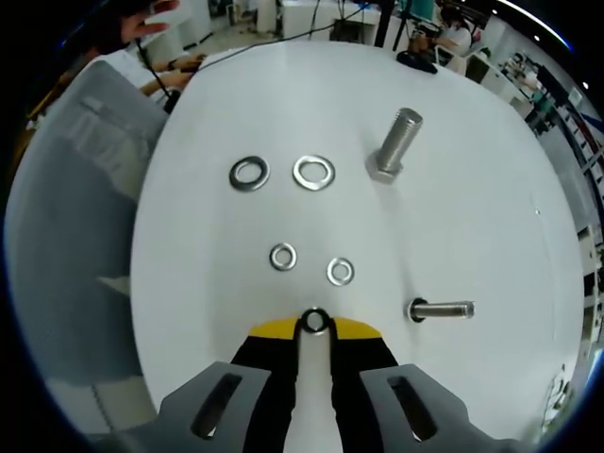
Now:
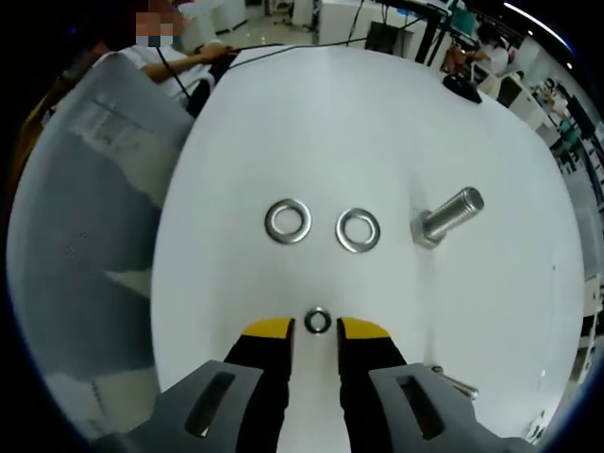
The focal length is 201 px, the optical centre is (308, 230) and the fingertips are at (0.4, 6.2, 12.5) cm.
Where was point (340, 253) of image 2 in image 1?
[298, 192]
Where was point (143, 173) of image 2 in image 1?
[124, 174]
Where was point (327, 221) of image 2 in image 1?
[284, 167]
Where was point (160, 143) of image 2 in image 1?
[139, 143]
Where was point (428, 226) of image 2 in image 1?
[381, 159]
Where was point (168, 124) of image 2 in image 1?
[146, 120]
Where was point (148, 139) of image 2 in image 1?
[128, 139]
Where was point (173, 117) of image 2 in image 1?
[150, 114]
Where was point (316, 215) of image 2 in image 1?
[274, 164]
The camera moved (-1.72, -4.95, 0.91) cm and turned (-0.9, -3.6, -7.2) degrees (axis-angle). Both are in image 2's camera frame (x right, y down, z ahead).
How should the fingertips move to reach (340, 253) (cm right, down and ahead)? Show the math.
Same point in image 1: (298, 192)
Lens distortion: small
With the camera's turn undone = (298, 192) rotated by (0.9, 3.6, 7.2) degrees = (316, 189)
Disparity in y = 189 − 253 = -64 px
Pixels from centre = 189 − 230 = -41 px
Depth = (focal length × move down − pixels from centre × move ahead) ÷ disparity = (201 × (-4.95) − (-41) × 0.91) ÷ (-64) = (-994.95 − (-37.31)) ÷ (-64) = -957.64 ÷ (-64) = 15.0 cm
Right of the camera = (x − centre x) × depth ÷ focal length = (340 − 308) × 15.0 ÷ 201 = 2.4 cm
Down from the camera = (y − centre y) × depth ÷ focal length = (253 − 230) × 15.0 ÷ 201 = 1.7 cm
From the fingertips = (right, down, depth) − fingertips = (2.4, 1.7, 15.0) − (0.4, 6.2, 12.5) = (2.0, -4.5, 2.5) cm
Would closing now pinch that exact spot? no
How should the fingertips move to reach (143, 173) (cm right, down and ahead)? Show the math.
Same point in image 1: (124, 174)
Lens distortion: too large to triangulate
Depth ≈ 15.1 cm
Right of the camera ≈ -17.3 cm
Down from the camera ≈ -6.0 cm
From the fingertips = (right, down, depth) − fingertips = (-17.3, -6.0, 15.1) − (0.4, 6.2, 12.5) = (-17.7, -12.2, 2.6) cm
Would closing now pinch that exact spot? no
